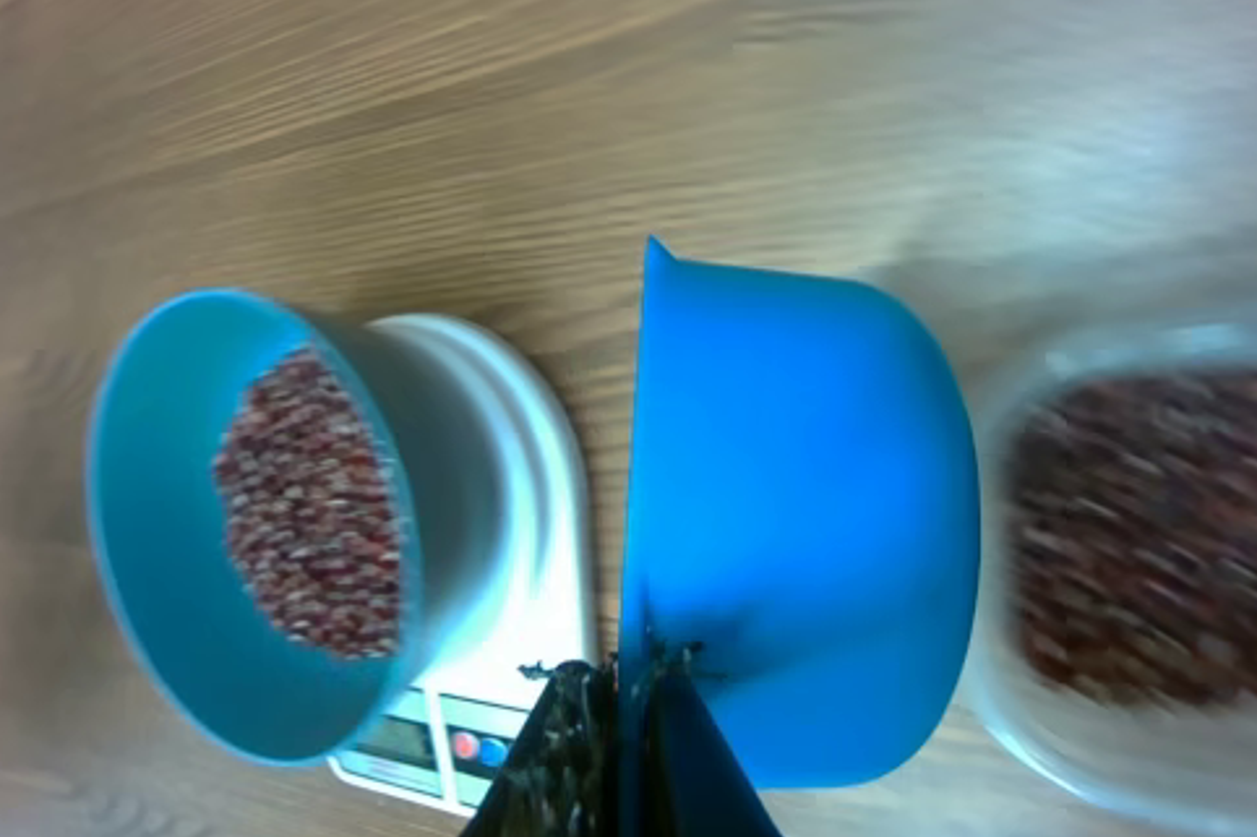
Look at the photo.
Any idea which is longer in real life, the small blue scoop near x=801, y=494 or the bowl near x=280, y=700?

bowl

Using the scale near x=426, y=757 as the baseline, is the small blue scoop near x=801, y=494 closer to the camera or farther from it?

closer

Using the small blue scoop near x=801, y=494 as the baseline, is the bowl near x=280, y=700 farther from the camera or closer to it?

farther

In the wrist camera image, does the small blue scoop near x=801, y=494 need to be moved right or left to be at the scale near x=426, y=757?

left

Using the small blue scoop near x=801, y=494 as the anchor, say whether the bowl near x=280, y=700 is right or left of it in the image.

left

